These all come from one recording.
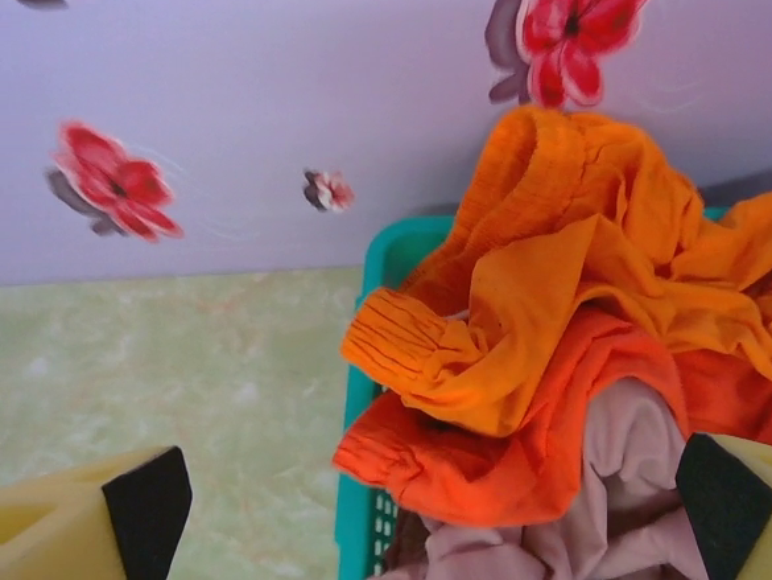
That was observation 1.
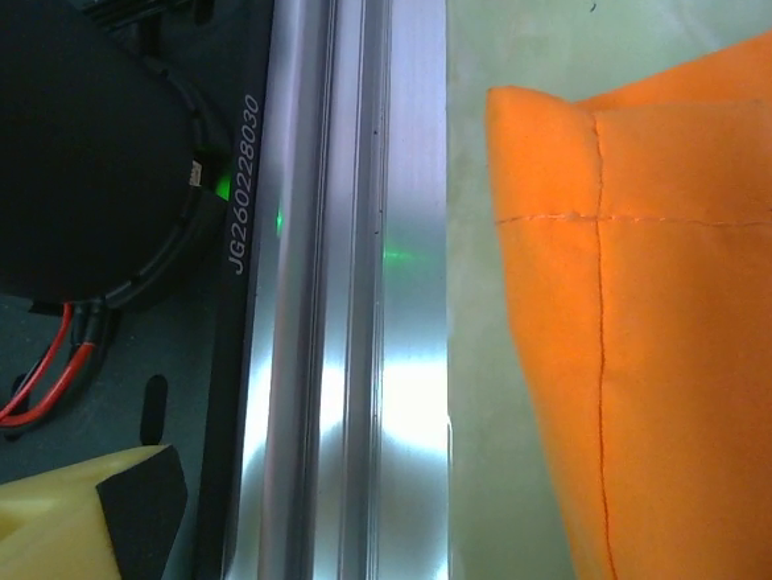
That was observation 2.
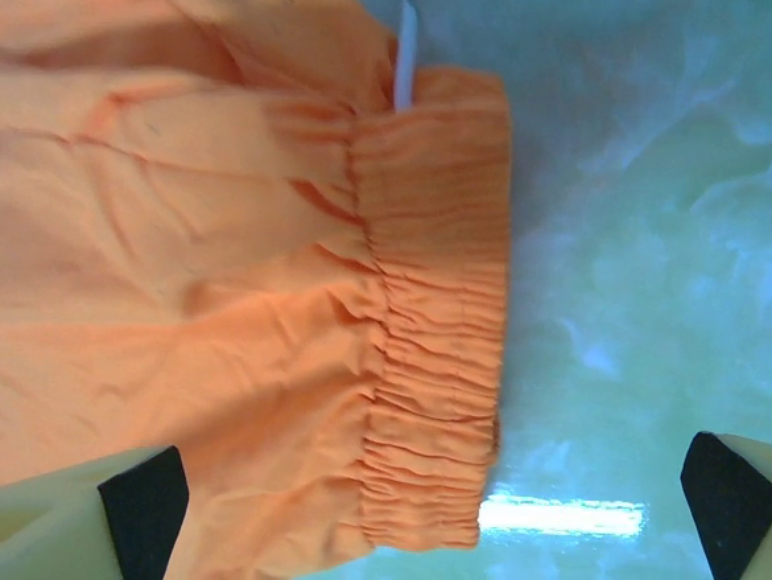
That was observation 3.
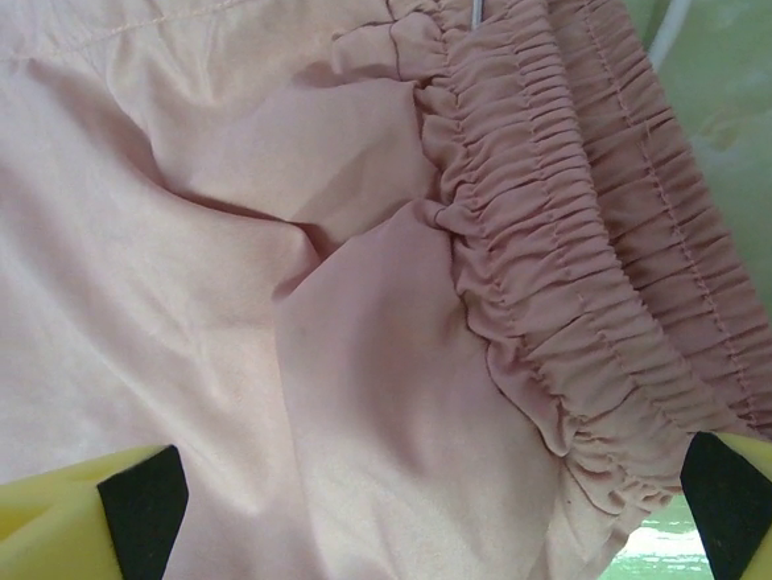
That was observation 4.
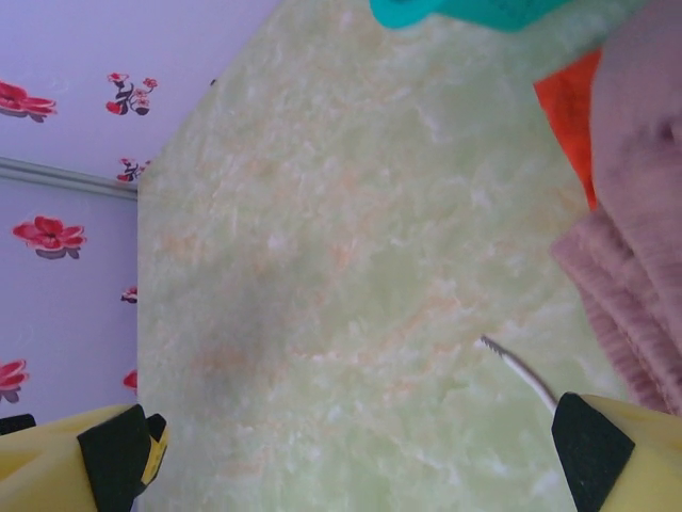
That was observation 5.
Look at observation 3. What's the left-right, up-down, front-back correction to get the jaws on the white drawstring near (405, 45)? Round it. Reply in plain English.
1cm to the left, 7cm up and 14cm forward, relative to the hand.
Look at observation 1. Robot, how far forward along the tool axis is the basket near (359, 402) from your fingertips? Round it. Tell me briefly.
15cm from the fingertips.
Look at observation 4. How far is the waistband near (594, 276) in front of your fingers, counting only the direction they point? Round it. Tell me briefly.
About 4cm.
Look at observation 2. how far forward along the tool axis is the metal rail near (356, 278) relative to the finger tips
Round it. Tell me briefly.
4cm forward.
